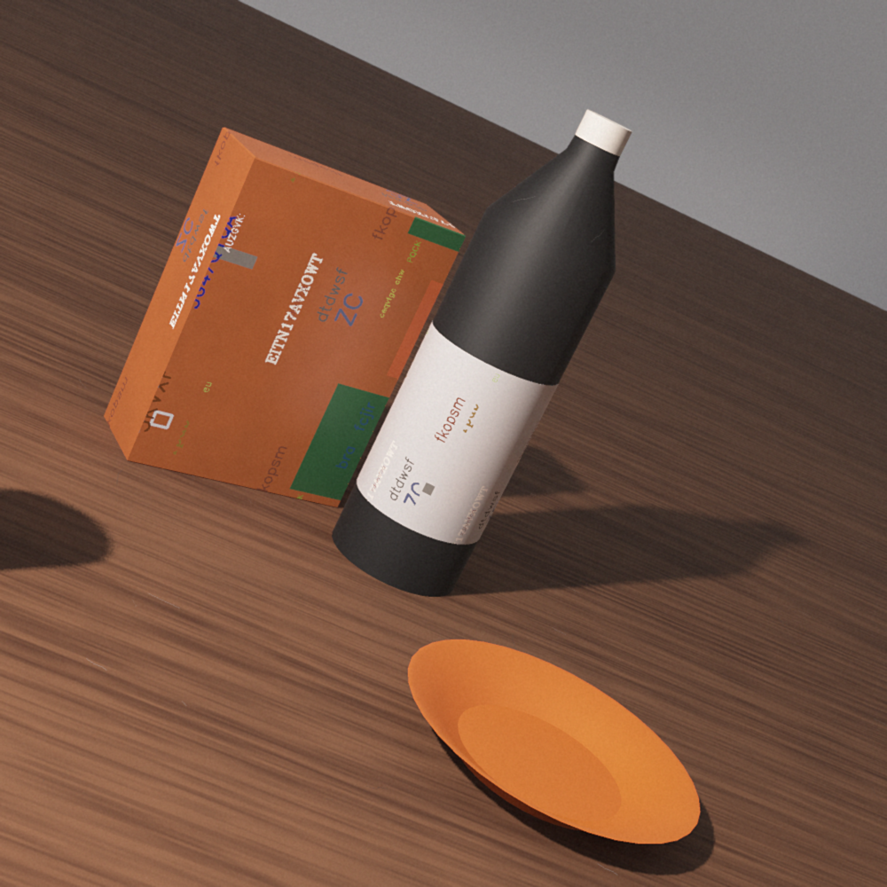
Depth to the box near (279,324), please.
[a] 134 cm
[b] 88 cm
b

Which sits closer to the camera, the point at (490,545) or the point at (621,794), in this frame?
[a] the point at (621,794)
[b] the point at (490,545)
a

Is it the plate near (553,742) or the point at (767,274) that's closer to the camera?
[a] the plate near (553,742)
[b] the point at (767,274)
a

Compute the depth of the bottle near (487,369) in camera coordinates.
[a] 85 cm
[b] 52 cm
a

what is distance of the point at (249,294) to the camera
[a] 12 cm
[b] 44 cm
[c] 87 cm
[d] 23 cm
c

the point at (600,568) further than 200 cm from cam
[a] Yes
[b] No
b

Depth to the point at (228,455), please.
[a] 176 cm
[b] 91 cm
b

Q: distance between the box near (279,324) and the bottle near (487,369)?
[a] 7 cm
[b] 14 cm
b

